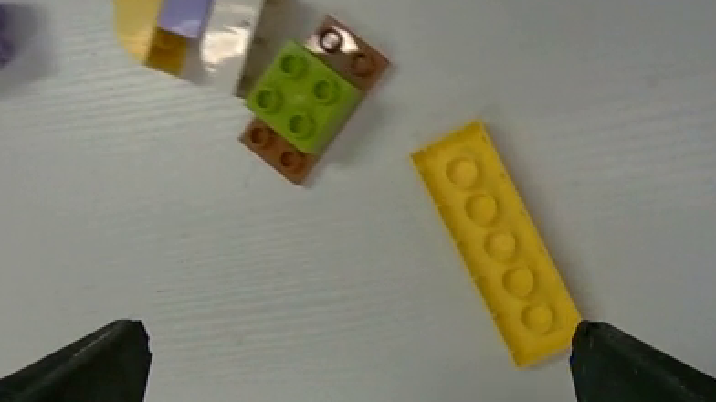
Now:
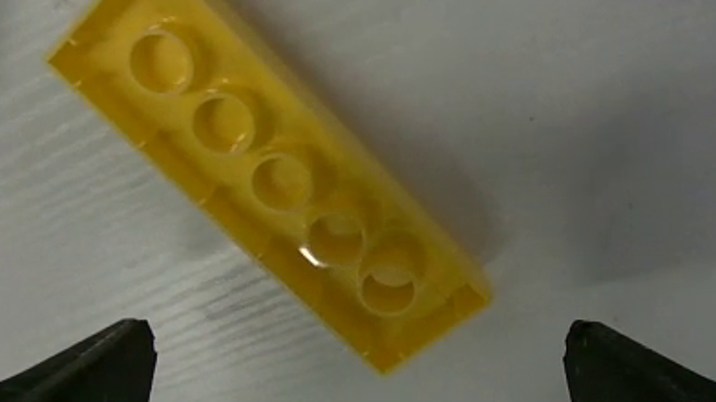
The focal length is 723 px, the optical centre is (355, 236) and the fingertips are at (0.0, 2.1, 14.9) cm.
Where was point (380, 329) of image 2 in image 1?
[524, 344]
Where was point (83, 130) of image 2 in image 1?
[399, 197]
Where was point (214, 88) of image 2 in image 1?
[481, 191]
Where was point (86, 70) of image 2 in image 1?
[422, 166]
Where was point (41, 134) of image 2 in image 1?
[375, 194]
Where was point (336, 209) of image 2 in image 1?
[520, 269]
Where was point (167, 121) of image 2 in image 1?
[451, 200]
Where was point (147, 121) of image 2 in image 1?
[442, 196]
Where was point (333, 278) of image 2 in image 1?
[508, 306]
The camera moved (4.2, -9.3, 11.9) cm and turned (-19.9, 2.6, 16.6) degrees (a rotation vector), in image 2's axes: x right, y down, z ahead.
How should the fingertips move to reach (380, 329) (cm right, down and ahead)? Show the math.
In image 1: (524, 344)
Lens distortion: small
Corrected for the turn = (524, 344) rotated by (19.9, -2.6, -16.6) degrees = (480, 45)
Shift in y = 45 - 329 = -284 px
Pixels from centre = 45 - 236 = -191 px
Depth = (focal length × move down - pixels from centre × move ahead) / shift = (723 × (-9.3) - (-191) × 11.9) / (-284) = (-6723.9 - (-2272.9)) / (-284) = -4451 / (-284) = 15.7 cm
Right of the camera = (x - centre x) × depth / focal length = (380 - 355) × 15.7 / 723 = 0.5 cm
Down from the camera = (y - centre y) × depth / focal length = (329 - 236) × 15.7 / 723 = 2.0 cm
From the fingertips = (right, down, depth) - fingertips = (0.5, 2.0, 15.7) - (0.0, 2.1, 14.9) = (0.5, -0.1, 0.8) cm
Is that point where the fingertips would close? maybe
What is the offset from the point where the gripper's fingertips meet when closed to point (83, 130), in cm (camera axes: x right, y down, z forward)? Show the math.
In image 1: (399, 197)
Lens distortion: small
Corrected for the turn = (399, 197) rotated by (19.9, -2.6, -16.6) degrees = (316, -74)
Shift in x = 316 - 83 = 233 px
Pixels from centre = 316 - 355 = -39 px
Depth = (focal length × move right - pixels from centre × move ahead) / shift = (723 × 4.2 - (-39) × 11.9) / 233 = (3036.6 - (-464.1)) / 233 = 3500.7 / 233 = 15.0 cm
Right of the camera = (x - centre x) × depth / focal length = (83 - 355) × 15.0 / 723 = -5.6 cm
Down from the camera = (y - centre y) × depth / focal length = (130 - 236) × 15.0 / 723 = -2.2 cm
From the fingertips = (right, down, depth) - fingertips = (-5.6, -2.2, 15.0) - (0.0, 2.1, 14.9) = (-5.6, -4.3, 0.1) cm
Is that point where the fingertips would close? no
